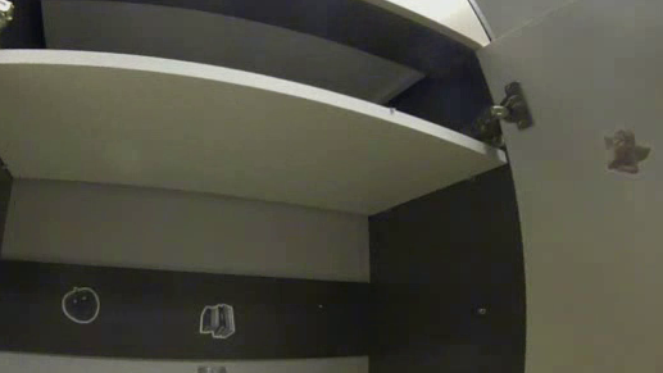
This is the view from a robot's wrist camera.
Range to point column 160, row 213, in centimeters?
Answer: Point column 160, row 213 sits about 46.2cm away.
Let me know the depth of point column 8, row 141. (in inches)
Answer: Approximately 12.1in.
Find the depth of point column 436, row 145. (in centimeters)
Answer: Approximately 38.8cm.
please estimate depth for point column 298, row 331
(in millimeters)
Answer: It's 487mm away.
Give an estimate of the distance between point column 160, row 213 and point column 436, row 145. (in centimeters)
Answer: Approximately 32.3cm.
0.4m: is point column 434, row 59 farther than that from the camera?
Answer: yes
